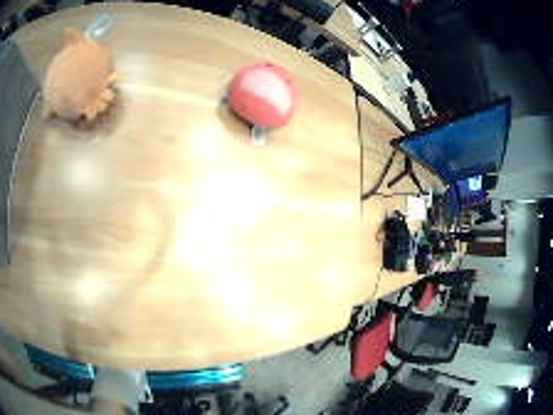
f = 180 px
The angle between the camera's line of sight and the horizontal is 60 deg.
